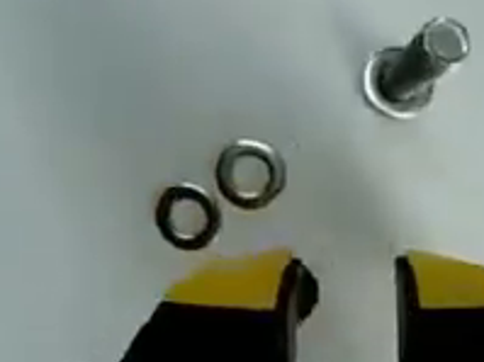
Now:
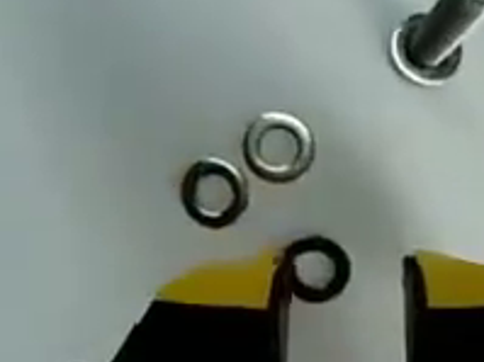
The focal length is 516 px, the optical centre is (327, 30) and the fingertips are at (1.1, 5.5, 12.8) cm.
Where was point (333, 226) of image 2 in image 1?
[305, 248]
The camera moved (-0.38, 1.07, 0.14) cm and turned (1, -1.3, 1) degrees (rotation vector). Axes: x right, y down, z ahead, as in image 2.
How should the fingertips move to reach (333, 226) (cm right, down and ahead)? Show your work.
Match in image 1: (305, 248)
Lens distortion: too large to triangulate
Depth by eye ≈ 12.9 cm
Right of the camera ≈ 0.2 cm
Down from the camera ≈ 5.2 cm
From the fingertips = (right, down, depth) - fingertips = (0.2, 5.2, 12.9) - (1.1, 5.5, 12.8) = (-0.9, -0.3, 0.1) cm
Is that point where the fingertips would close? yes
